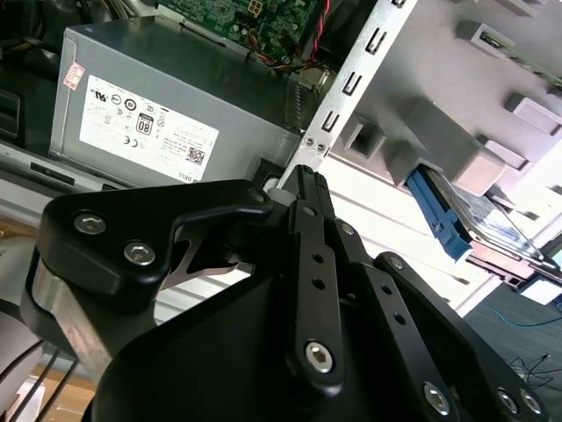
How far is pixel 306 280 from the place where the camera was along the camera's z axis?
83 millimetres

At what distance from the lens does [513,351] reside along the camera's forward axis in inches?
70.16

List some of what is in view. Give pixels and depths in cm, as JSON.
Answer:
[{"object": "disk", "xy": [475, 221], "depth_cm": 27.3}]

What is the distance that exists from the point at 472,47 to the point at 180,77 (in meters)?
0.269

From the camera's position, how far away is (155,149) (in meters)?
0.213

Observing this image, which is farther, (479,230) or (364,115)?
(364,115)

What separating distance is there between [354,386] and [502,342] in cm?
211.6

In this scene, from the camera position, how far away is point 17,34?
0.303 metres

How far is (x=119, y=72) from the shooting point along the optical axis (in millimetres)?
190

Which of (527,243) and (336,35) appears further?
(527,243)

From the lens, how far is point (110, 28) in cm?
21.0

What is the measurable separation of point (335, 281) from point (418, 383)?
2.9 cm

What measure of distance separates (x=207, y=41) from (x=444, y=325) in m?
0.303

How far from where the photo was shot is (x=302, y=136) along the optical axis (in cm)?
19.7

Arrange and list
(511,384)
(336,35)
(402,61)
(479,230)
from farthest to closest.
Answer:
(402,61)
(479,230)
(336,35)
(511,384)

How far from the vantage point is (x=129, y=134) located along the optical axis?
209mm

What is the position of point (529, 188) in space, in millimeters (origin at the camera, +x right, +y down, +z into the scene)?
(285, -24, 394)

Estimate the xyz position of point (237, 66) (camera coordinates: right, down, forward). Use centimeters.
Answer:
(-3.5, -11.6, 28.2)
